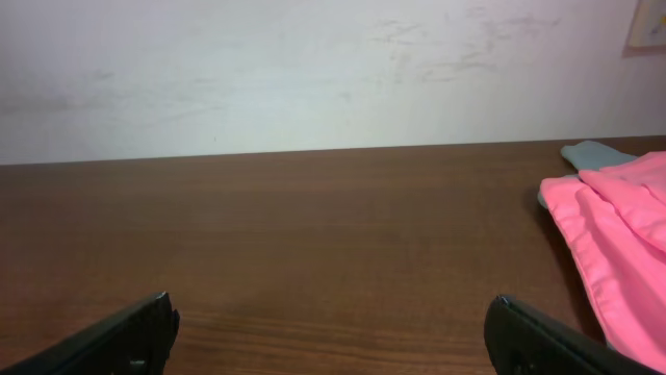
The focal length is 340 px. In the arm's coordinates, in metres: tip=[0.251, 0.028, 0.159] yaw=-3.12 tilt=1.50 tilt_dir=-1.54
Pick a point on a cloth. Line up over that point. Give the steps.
Cloth: at (607, 204)
Spot straight below the gripper: below the picture
Offset right in the picture ≈ 0.266 m
Offset up in the picture ≈ 0.226 m
Picture right, in the arm's axes = (cos(yaw), sin(yaw)) = (cos(-3.12), sin(-3.12)) = (-1.000, -0.022)
Picture up, in the arm's axes = (-sin(yaw), cos(yaw)) = (0.022, -1.000)
Move = offset right × picture right + offset up × picture up = 0.266 × (-1.000, -0.022) + 0.226 × (0.022, -1.000) = (-0.261, -0.232) m
Goal = tip + move = (0.251, 0.028) + (-0.261, -0.232) = (-0.010, -0.204) m
Length of the move = √((-0.261)² + (-0.232)²) = 0.349 m
Lined up already (within 0.02 m)? 0.349 ≥ 0.02, so no
